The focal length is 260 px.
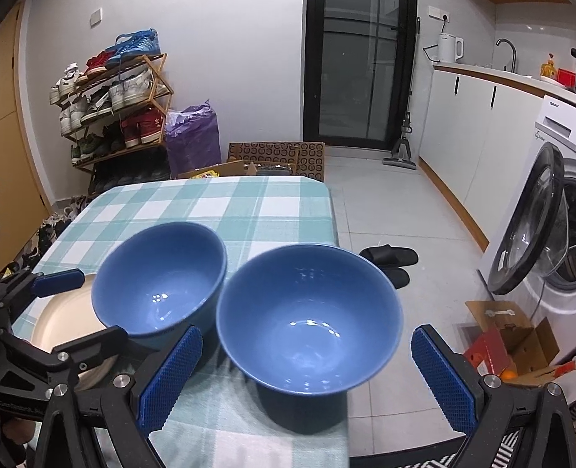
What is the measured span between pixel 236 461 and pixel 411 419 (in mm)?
595

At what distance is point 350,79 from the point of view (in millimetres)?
1585

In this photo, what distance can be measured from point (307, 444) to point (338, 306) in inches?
6.30

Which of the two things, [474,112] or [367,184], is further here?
[367,184]

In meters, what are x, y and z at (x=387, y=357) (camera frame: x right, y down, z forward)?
(0.078, 0.097, 0.174)

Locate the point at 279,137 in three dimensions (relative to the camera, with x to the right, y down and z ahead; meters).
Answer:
(-0.048, -0.499, 1.263)

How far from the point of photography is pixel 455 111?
120.5 centimetres

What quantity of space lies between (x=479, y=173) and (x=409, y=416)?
119.0 cm

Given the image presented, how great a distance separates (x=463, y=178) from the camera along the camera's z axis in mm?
1203

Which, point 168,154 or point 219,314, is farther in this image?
point 168,154

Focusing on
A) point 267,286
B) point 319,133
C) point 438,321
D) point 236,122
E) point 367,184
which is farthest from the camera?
point 319,133

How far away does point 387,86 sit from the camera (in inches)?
61.95

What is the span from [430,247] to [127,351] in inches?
47.81

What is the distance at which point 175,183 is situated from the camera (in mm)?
637

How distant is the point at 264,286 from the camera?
0.280m

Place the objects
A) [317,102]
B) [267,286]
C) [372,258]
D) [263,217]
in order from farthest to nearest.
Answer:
1. [317,102]
2. [372,258]
3. [263,217]
4. [267,286]

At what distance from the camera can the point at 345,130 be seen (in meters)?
1.846

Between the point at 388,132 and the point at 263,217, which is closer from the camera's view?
the point at 263,217

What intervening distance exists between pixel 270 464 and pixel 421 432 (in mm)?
583

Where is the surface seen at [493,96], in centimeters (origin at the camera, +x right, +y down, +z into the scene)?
(97.5, -71.1, 81.3)

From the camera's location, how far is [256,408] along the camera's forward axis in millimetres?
217

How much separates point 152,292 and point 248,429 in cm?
22.2

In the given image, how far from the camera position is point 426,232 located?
1.176 m
